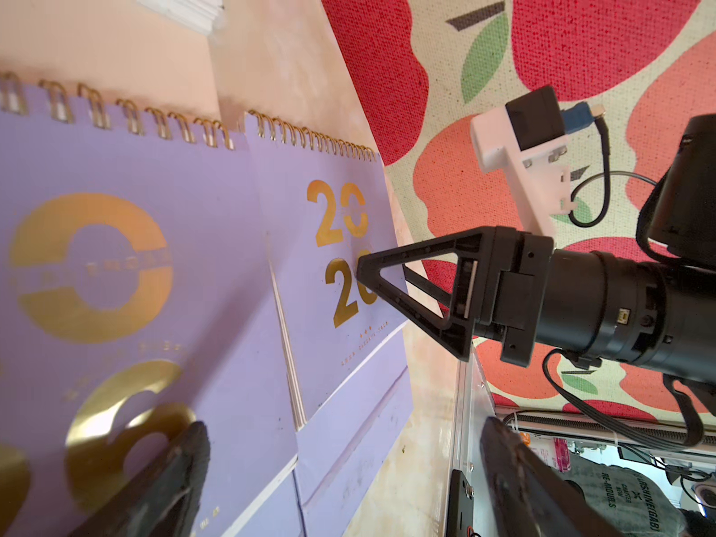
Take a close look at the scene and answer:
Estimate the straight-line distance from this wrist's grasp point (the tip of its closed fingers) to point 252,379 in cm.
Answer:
4.3

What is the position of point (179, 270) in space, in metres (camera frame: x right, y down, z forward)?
(-0.059, 0.001, 0.095)

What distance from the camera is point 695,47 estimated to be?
0.799ft

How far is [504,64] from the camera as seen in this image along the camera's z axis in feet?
0.925

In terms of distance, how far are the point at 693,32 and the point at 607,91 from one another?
0.175ft

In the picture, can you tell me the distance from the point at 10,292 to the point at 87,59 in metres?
0.074

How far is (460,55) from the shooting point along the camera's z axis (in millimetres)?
287

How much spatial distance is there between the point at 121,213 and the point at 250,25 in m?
0.131

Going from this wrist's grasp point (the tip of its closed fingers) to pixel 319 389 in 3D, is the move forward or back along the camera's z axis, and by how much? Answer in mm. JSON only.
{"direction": "forward", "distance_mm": 67}

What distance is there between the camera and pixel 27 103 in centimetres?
6.5

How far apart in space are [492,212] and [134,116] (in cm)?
37.3

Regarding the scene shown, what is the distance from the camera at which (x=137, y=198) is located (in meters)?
0.085

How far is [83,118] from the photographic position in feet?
0.244

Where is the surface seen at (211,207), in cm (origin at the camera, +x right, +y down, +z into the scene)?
(-5.4, -2.1, 10.6)

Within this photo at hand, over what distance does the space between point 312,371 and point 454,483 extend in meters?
0.295

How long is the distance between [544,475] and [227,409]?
9.7cm

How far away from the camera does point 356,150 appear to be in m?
0.235

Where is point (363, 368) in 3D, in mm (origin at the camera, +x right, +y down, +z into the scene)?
(3, 67, 217)

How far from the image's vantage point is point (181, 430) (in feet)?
0.303

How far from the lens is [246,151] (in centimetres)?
12.3

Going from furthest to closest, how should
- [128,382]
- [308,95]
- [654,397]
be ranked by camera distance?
[654,397], [308,95], [128,382]

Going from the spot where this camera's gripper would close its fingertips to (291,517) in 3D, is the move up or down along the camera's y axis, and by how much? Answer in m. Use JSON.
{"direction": "down", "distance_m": 0.064}

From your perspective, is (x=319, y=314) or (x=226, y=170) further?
(x=319, y=314)

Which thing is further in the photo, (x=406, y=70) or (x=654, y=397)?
(x=654, y=397)

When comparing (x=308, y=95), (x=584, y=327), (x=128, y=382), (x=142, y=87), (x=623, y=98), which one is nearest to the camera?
(x=128, y=382)

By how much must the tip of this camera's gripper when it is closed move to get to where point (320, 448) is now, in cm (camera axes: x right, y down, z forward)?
(-1.6, 4.6, 7.3)

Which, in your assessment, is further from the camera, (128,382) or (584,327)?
(584,327)
